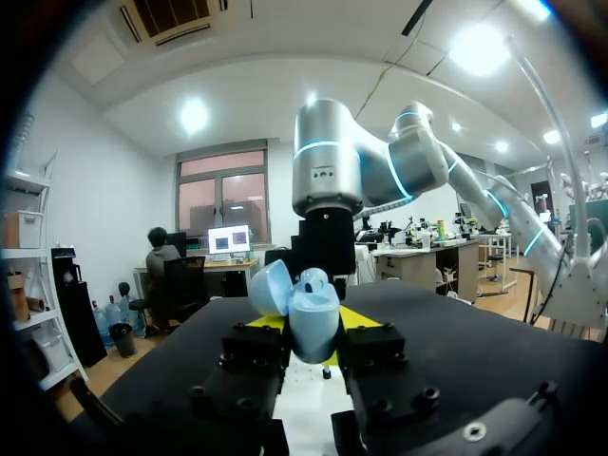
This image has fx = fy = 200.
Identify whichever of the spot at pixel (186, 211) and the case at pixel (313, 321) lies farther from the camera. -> The spot at pixel (186, 211).
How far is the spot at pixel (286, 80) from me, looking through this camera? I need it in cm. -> 159.2 cm.
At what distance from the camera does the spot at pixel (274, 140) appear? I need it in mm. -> 2850 mm.
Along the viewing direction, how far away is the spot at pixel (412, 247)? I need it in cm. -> 166.7 cm.
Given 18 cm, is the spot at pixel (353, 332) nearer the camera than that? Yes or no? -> Yes.
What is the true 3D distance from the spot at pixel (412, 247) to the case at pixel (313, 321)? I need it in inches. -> 71.9 in.
